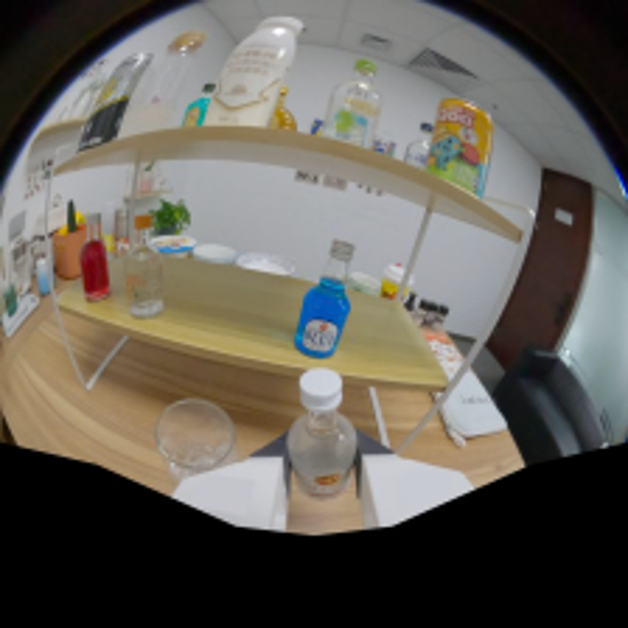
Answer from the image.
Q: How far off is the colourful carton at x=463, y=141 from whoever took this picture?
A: The colourful carton at x=463, y=141 sits about 12.1 centimeters away.
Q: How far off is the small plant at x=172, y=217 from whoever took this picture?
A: The small plant at x=172, y=217 sits about 115.5 centimeters away.
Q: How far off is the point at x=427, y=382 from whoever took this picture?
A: The point at x=427, y=382 sits about 21.7 centimeters away.
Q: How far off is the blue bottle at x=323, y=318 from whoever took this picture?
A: The blue bottle at x=323, y=318 sits about 19.4 centimeters away.
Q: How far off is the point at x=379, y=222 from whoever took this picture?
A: The point at x=379, y=222 sits about 187.5 centimeters away.
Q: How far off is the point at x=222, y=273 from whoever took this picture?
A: The point at x=222, y=273 sits about 32.6 centimeters away.
